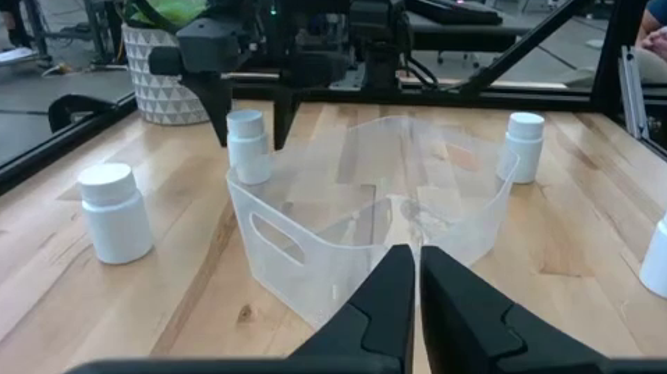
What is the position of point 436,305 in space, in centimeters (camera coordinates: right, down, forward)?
(1.9, 2.2, 8.3)

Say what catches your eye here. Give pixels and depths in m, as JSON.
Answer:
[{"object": "basket", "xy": [372, 224], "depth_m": 0.399}, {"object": "table", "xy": [581, 266], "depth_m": 0.339}]

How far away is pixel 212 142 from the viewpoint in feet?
1.949

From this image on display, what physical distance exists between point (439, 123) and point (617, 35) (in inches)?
12.69

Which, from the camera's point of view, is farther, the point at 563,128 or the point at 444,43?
the point at 444,43

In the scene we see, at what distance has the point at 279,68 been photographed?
43.3 centimetres

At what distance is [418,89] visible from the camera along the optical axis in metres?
0.753

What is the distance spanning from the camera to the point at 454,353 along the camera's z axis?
0.073m

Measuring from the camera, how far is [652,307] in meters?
0.299

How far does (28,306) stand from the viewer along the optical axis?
1.065 ft

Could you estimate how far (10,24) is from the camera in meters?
3.657

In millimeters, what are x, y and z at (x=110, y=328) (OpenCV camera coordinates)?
(-144, 92, 305)

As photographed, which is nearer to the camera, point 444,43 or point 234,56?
point 234,56

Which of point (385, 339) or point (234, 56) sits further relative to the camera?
point (234, 56)

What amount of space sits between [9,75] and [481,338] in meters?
4.451

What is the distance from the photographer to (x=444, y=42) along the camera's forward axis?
107.7cm

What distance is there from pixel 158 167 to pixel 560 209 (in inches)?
17.29

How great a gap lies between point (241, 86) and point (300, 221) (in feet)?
1.471
